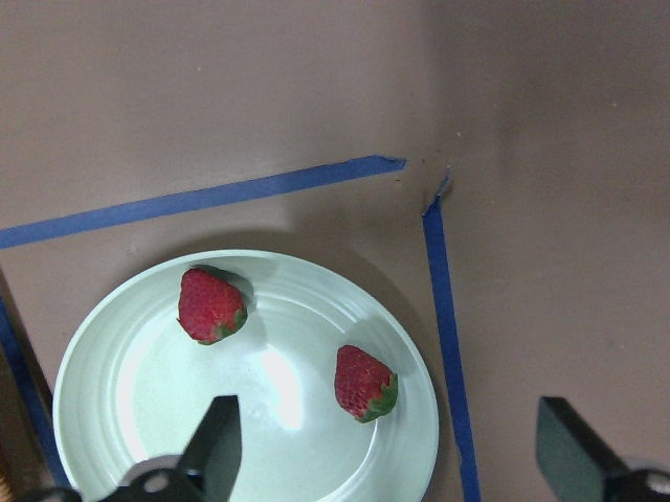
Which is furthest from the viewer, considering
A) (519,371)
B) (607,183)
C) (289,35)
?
(519,371)

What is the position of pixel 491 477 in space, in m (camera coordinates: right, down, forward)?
(0.088, 0.135, 0.291)

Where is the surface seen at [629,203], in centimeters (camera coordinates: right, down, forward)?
(14.6, -2.4, 25.0)

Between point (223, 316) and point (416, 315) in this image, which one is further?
point (416, 315)

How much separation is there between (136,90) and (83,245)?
84 millimetres

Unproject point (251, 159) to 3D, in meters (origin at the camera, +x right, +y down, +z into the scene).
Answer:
(-0.045, -0.045, 0.241)

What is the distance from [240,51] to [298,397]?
0.180 m

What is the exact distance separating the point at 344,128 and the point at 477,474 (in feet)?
0.705

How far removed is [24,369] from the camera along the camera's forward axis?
26.9 centimetres

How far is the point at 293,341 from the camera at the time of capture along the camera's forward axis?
25.9 cm

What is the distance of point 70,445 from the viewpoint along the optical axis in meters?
0.252

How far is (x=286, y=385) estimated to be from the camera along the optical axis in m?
0.266

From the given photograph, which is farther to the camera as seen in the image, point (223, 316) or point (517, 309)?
point (517, 309)

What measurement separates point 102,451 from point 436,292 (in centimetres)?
19.9

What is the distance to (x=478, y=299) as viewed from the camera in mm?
262

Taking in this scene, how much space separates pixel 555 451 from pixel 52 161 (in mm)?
248

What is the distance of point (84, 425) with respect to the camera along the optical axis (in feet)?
0.839

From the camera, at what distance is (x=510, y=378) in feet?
0.901

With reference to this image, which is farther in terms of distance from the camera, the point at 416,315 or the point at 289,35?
the point at 416,315

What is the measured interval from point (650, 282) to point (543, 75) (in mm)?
126

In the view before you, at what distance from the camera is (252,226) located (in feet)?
0.821

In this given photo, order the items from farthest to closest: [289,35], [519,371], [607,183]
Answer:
[519,371] > [607,183] > [289,35]

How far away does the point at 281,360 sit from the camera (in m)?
0.262
